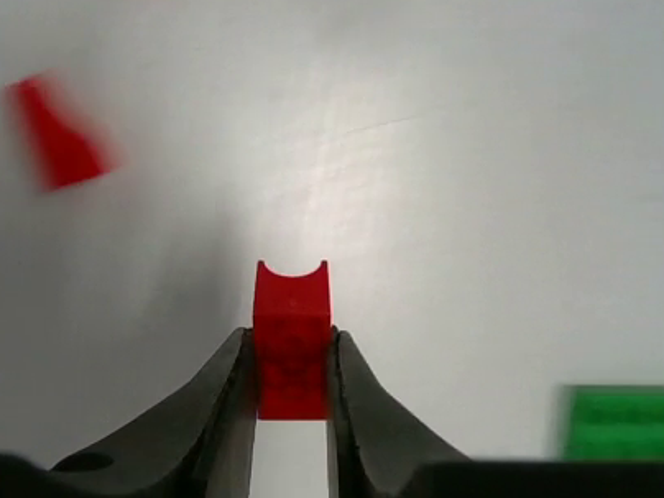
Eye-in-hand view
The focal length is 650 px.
1. Give the true size of the small red lego near [293, 306] along its longest axis. Reply in plain English.
Around 0.03 meters, longest side.
2. please estimate depth for the small red lego near [293, 306]
Reply in plain English.
The camera is 0.13 meters from the small red lego near [293, 306].
